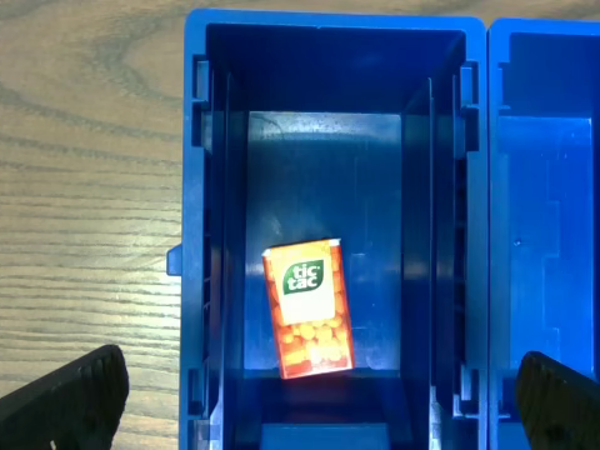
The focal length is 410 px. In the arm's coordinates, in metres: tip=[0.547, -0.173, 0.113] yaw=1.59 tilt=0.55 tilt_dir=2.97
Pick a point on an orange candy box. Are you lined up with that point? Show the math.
Orange candy box: at (310, 310)
Going straight down, the gripper lands at: (303, 316)
Error right in the picture ≈ 0.003 m
Error up in the picture ≈ 0.003 m
Picture right, in the arm's axes = (cos(yaw), sin(yaw)) = (cos(1.59), sin(1.59)) = (-0.019, 1.000)
Picture up, in the arm's axes = (-sin(yaw), cos(yaw)) = (-1.000, -0.019)
Move = error right · picture right + error up · picture up = 0.003 · (-0.019, 1.000) + 0.003 · (-1.000, -0.019) = (-0.003, 0.003) m
Target = tip + move = (0.547, -0.173) + (-0.003, 0.003) = (0.544, -0.170) m
Distance to move = √((-0.003)² + 0.003²) = 0.004 m
Lined up (within 0.02 m)? 0.004 < 0.02, so yes
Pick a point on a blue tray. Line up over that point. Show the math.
Blue tray: at (480, 149)
Going straight down, the gripper lands at: (303, 316)
Error right in the picture ≈ 0.053 m
Error up in the picture ≈ 0.064 m
Picture right, in the arm's axes = (cos(yaw), sin(yaw)) = (cos(1.59), sin(1.59)) = (-0.019, 1.000)
Picture up, in the arm's axes = (-sin(yaw), cos(yaw)) = (-1.000, -0.019)
Move = error right · picture right + error up · picture up = 0.053 · (-0.019, 1.000) + 0.064 · (-1.000, -0.019) = (-0.065, 0.052) m
Target = tip + move = (0.547, -0.173) + (-0.065, 0.052) = (0.482, -0.121) m
Distance to move = √((-0.065)² + 0.052²) = 0.083 m
Already lined up (within 0.02 m)? 0.083 ≥ 0.02, so no
